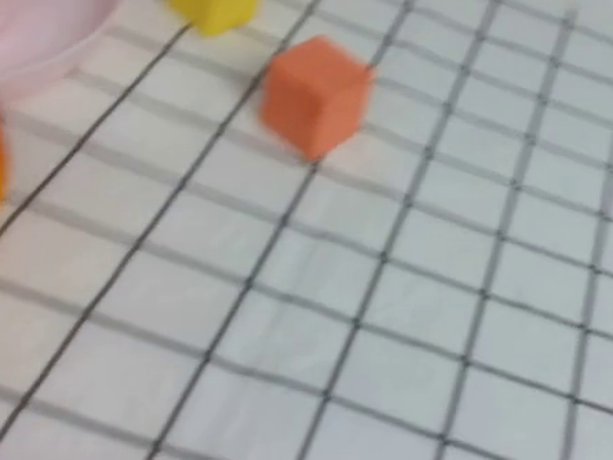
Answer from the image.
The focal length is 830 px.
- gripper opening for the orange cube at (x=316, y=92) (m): 0.05
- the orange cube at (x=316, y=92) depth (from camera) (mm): 352
